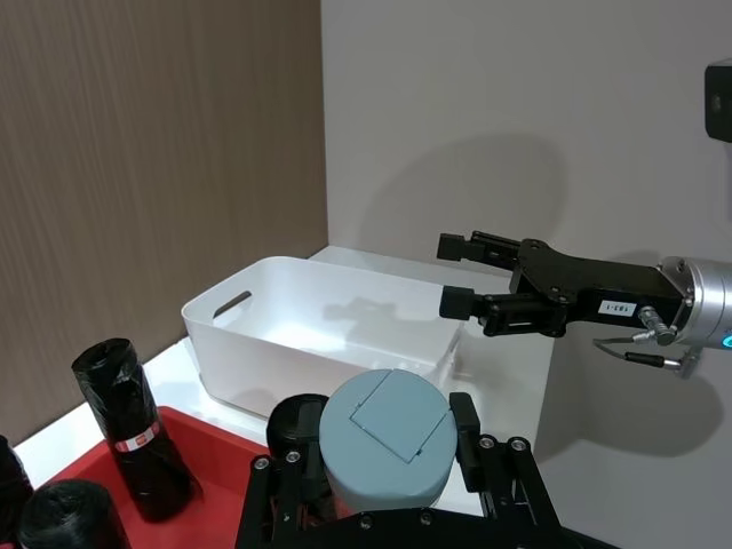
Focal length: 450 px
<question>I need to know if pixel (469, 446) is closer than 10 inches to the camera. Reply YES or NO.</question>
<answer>YES</answer>
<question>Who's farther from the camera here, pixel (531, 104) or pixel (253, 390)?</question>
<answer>Pixel (531, 104)</answer>
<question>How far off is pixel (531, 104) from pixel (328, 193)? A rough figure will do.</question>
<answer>17 inches</answer>
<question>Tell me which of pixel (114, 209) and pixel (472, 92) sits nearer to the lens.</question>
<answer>Pixel (114, 209)</answer>
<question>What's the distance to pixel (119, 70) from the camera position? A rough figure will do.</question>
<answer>19 inches</answer>
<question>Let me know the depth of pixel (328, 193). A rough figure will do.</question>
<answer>37 inches</answer>
